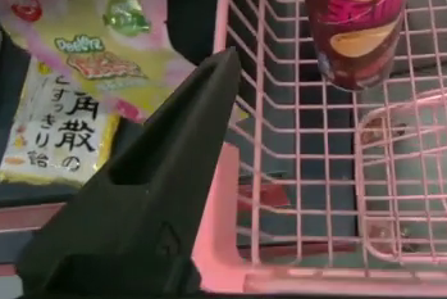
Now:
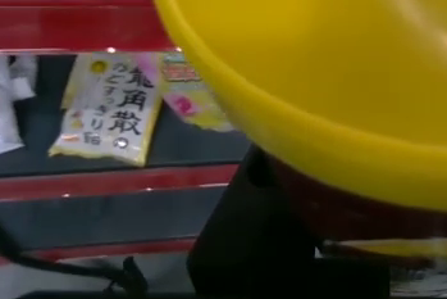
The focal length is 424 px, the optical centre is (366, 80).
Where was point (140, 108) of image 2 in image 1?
[93, 115]
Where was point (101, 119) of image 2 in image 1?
[47, 134]
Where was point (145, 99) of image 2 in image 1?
[99, 103]
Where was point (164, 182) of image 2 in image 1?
hidden
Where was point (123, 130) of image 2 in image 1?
[73, 146]
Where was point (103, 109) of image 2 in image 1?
[49, 120]
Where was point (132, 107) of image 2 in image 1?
[84, 114]
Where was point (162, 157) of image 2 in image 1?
hidden
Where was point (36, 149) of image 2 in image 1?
out of view
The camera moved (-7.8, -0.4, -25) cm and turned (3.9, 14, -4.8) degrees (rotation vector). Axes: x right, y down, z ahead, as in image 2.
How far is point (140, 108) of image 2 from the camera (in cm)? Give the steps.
Same point in image 1: (93, 115)
Lens distortion: small
Without the rotation = (93, 115) rotated by (-3.9, -14, 4.8) degrees = (-92, 122)
Parallax in x = -92 − 140 = -232 px
Pixels from centre = -92 − 366 = -458 px
Depth = (focal length × move right − pixels from centre × move ahead) / parallax = (424 × (-7.8) − (-458) × (-25)) / (-232) = (-3307.2 − 11450) / (-232) = -14757.2 / (-232) = 63.6 cm
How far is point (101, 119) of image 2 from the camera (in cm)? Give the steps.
Same point in image 1: (47, 134)
Lens distortion: small
Without the rotation = (47, 134) rotated by (-3.9, -14, 4.8) degrees = (-168, 143)
Parallax in x = -168 − 101 = -269 px
Pixels from centre = -168 − 366 = -534 px
Depth = (focal length × move right − pixels from centre × move ahead) / parallax = (424 × (-7.8) − (-534) × (-25)) / (-269) = (-3307.2 − 13350) / (-269) = -16657.2 / (-269) = 61.9 cm
